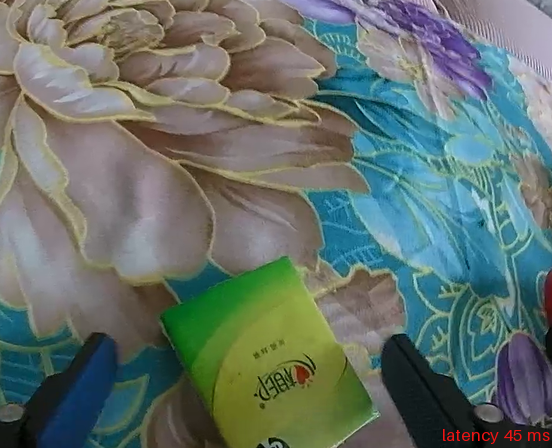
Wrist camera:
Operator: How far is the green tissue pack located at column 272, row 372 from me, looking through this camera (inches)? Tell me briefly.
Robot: Around 4.0 inches.
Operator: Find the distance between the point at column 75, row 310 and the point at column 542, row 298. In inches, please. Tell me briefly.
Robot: Around 9.2 inches, point to point.
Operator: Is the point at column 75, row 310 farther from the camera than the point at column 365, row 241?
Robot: no
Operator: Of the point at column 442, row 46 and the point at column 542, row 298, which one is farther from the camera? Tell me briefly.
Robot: The point at column 442, row 46 lies farther out.
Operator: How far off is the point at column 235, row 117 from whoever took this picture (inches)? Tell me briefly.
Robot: 6.5 inches from the camera.
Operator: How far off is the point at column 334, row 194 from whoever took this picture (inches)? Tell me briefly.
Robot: Its depth is about 6.2 inches.
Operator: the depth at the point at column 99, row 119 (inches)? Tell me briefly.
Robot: The camera is 5.8 inches from the point at column 99, row 119.
